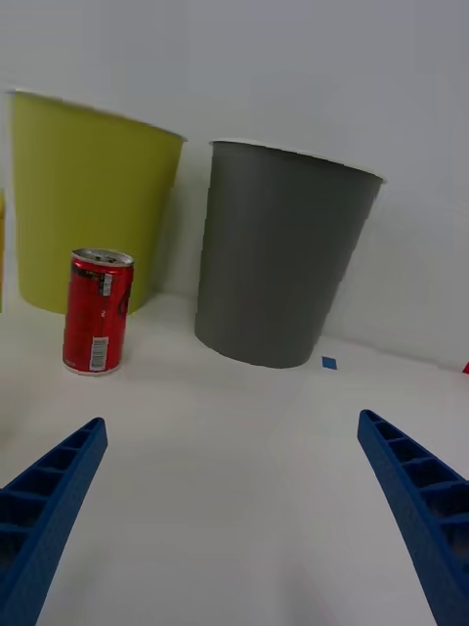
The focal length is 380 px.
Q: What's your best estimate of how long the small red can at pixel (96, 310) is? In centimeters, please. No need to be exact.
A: 11 cm
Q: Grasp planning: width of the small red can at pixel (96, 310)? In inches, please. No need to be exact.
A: 2 in
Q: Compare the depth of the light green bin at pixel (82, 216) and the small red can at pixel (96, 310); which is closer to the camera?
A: the small red can
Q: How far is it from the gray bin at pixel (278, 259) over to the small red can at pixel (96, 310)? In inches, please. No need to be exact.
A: 7 in
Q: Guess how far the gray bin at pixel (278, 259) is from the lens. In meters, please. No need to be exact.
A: 0.39 m
